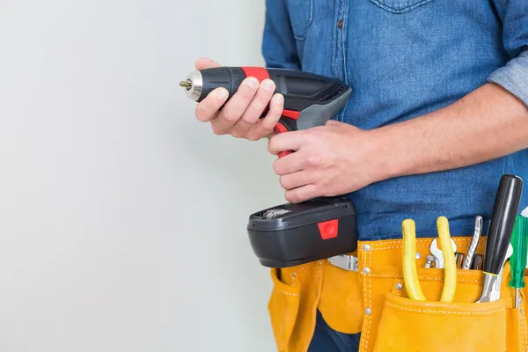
Planning a pinch grasp on the black battery pack at (303, 231): how wide is it?
(A) 15 centimeters
(B) 3 centimeters
(C) 7 centimeters
(C)
Planning a pinch grasp on the cordless drill at (306, 216): how wide is it?
(A) 5 centimeters
(B) 24 centimeters
(C) 11 centimeters
(D) 3 centimeters
(B)
Planning a pinch grasp on the pliers at (412, 260): how wide is it?
(A) 10 centimeters
(B) 6 centimeters
(B)
How far does the black battery pack at (303, 231) extend at its longest?
(A) 44 centimeters
(B) 24 centimeters
(C) 13 centimeters
(C)
